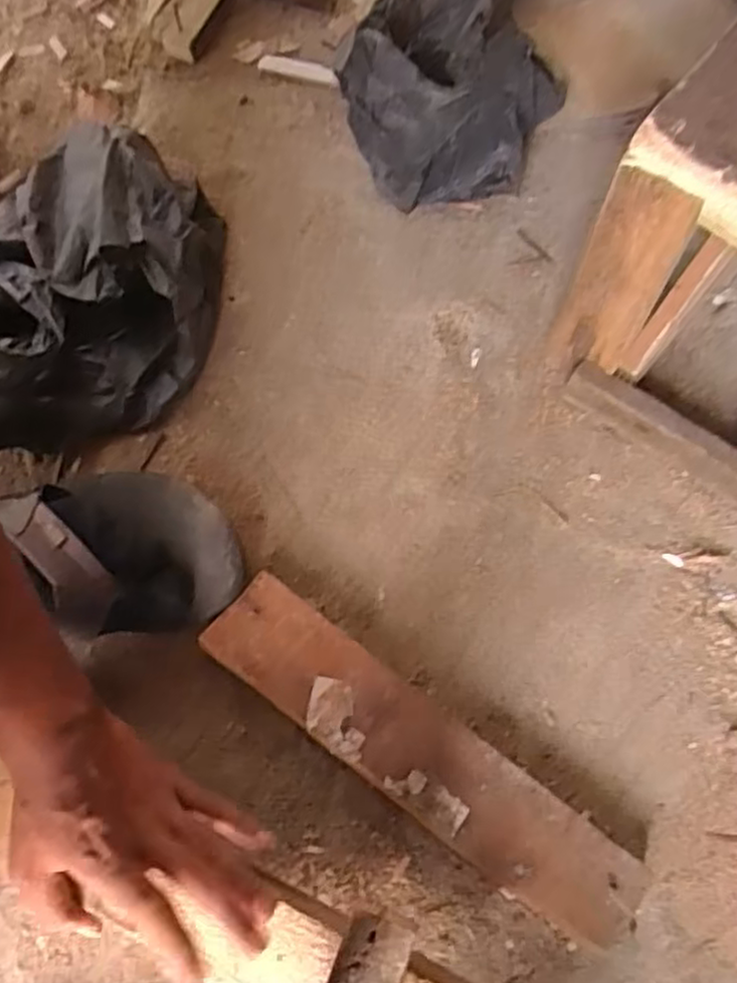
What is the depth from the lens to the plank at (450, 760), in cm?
46.7
